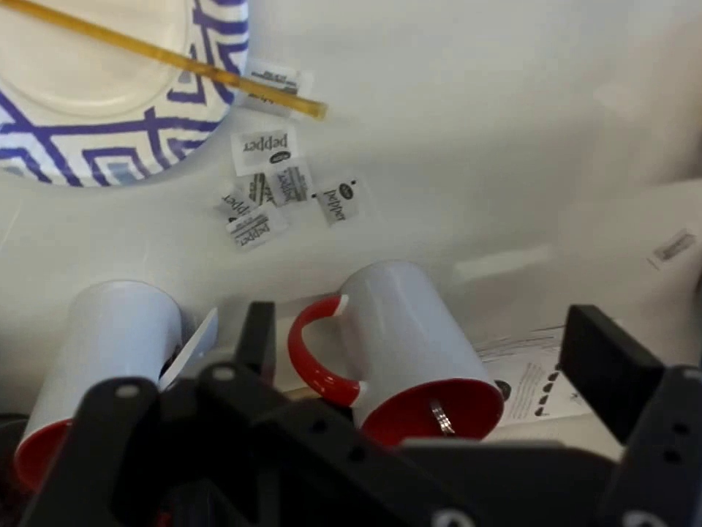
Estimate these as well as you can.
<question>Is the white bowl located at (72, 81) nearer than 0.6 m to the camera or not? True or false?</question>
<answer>True.</answer>
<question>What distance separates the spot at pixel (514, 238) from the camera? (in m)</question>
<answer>0.389 m.</answer>
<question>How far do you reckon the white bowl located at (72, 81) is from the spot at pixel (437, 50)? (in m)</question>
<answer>0.184 m.</answer>
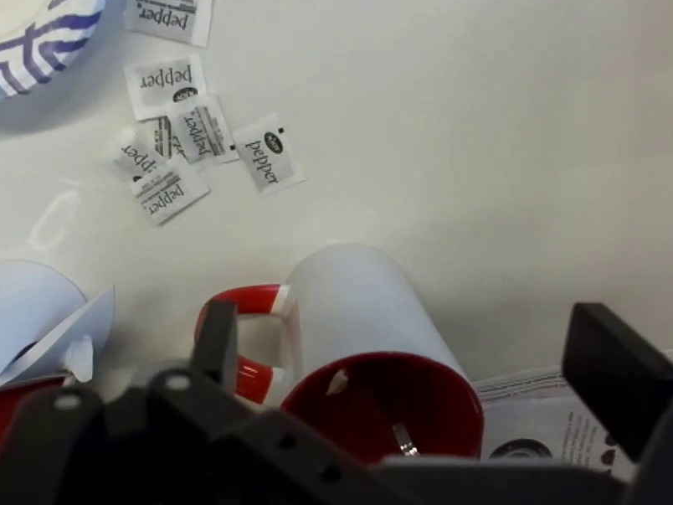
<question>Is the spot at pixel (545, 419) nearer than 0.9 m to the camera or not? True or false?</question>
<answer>True.</answer>
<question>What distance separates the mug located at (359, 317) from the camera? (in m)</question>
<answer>0.265 m.</answer>
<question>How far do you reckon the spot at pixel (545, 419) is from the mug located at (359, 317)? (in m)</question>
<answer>0.206 m.</answer>
